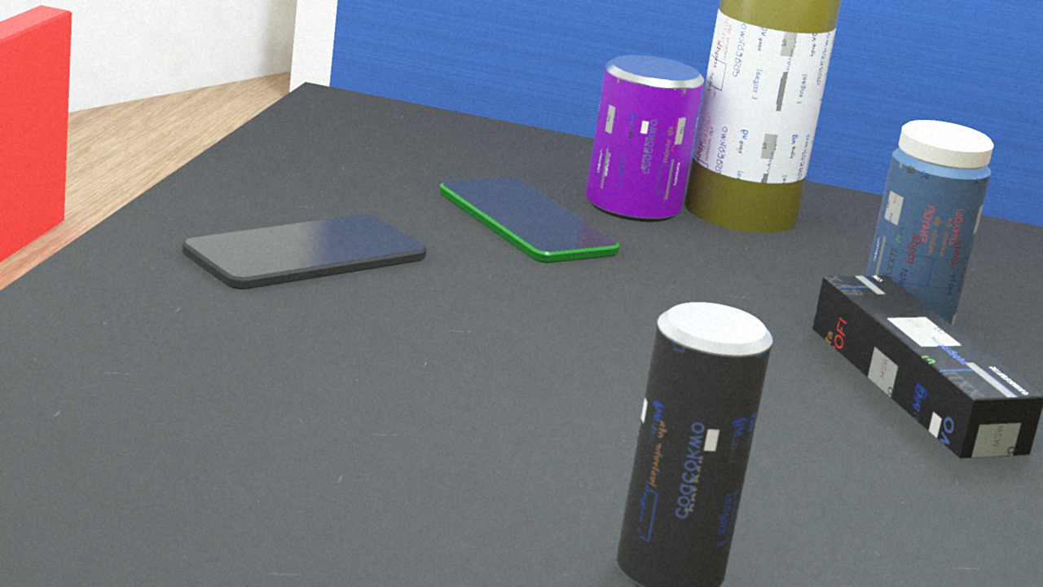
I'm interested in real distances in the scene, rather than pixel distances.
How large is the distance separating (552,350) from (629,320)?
0.082m

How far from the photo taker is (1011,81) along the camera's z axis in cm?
153.7

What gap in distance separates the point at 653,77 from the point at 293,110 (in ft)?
1.108

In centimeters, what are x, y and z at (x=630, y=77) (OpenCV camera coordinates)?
(7.9, -15.7, 130.7)

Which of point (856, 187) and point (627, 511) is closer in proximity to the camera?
point (627, 511)

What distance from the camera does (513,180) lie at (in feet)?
4.492

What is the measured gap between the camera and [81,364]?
39.32 inches

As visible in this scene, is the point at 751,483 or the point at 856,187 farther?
the point at 856,187

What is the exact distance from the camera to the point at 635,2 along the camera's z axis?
62.54 inches

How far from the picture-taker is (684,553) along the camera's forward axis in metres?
0.837

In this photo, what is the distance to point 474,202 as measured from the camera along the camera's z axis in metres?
1.311

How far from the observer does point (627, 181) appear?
133.0 cm

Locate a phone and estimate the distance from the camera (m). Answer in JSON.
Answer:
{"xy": [302, 251], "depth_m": 1.177}

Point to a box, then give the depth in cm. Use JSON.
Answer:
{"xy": [928, 367], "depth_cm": 106.4}

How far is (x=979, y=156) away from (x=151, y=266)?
53.6 cm

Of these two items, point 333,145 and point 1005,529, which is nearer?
point 1005,529

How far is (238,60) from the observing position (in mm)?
3967

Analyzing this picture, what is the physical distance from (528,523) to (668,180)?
0.489 metres

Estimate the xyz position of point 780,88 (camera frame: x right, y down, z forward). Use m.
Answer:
(0.189, -0.150, 1.315)
